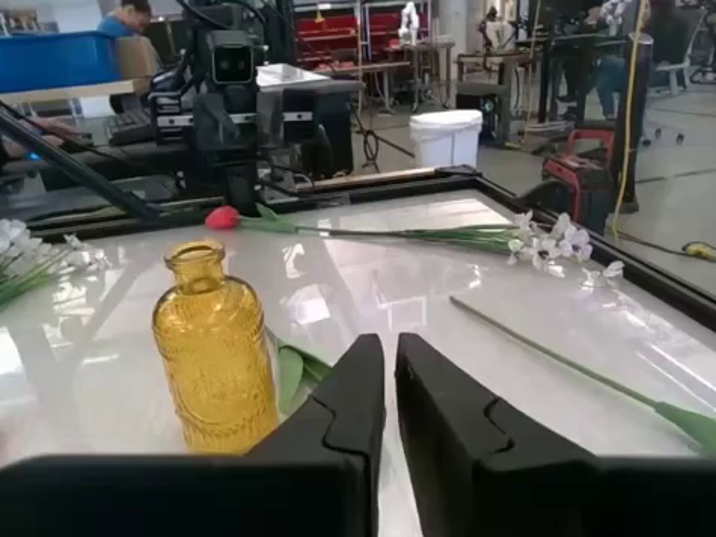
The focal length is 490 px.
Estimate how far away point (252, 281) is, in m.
0.53
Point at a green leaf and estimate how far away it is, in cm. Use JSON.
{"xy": [288, 356], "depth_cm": 38.6}
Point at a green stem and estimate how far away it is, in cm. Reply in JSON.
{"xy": [537, 346], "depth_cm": 36.6}
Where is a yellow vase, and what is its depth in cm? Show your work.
Position in the image: (208, 314)
Edge pixels: (162, 355), (264, 340)
Size in pixels = sqrt((264 - 162)^2 + (355 - 340)^2) = 103 px
Physical size: about 5.8 cm
Distance from the camera = focal length * physical size / size in pixels = 490 * 5.8 / 103 = 27.6 cm
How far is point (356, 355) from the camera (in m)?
0.09
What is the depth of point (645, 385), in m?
0.32
